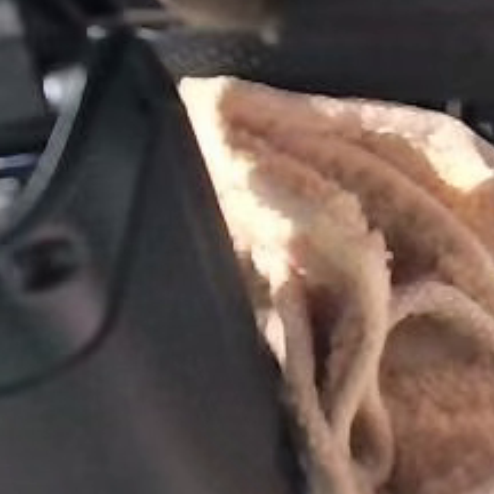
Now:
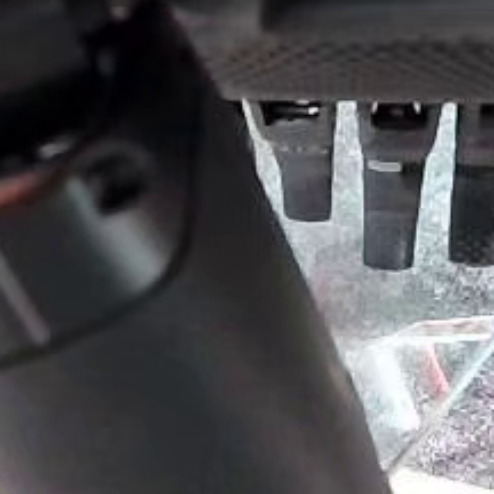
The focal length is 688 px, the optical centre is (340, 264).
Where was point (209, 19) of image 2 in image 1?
on the gripper
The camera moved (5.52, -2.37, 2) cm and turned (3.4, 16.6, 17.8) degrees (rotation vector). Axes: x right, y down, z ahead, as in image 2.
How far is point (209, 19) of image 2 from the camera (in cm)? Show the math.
In image 1: it moves with the camera, so can't triangulate
Estimated depth ≈ 6.2 cm
